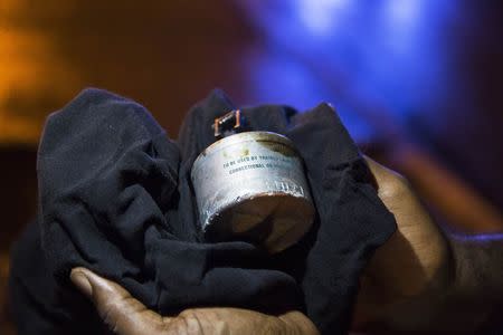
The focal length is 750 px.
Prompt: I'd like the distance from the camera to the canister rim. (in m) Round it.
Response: 0.46 m.

